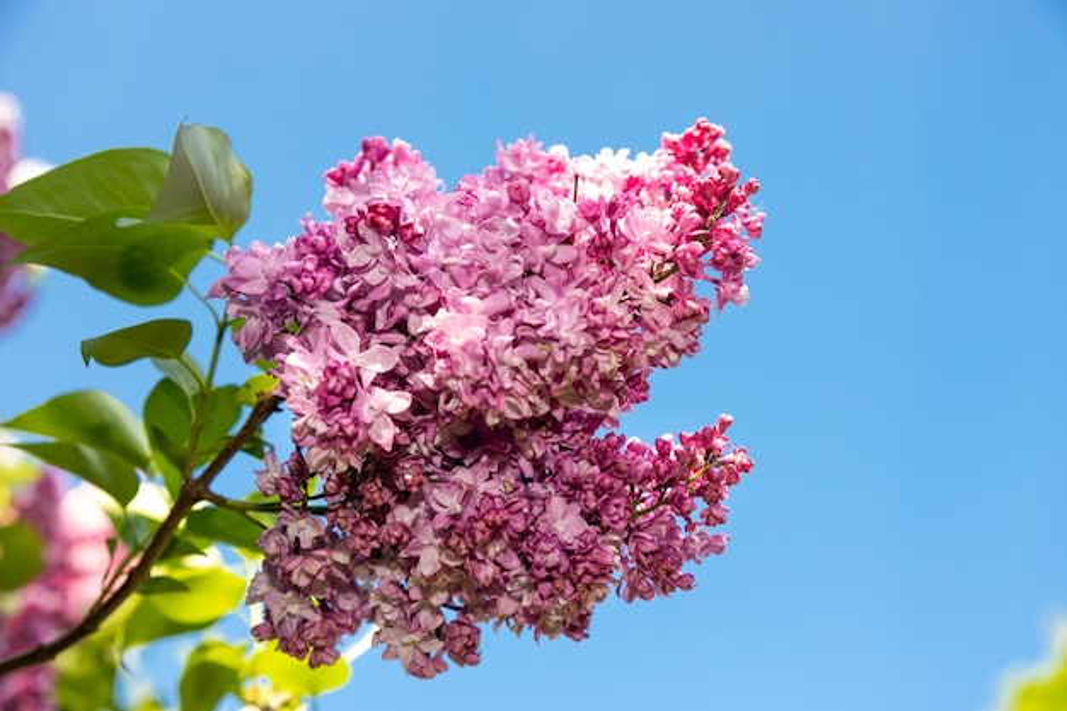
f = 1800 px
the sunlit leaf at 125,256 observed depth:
0.57 meters
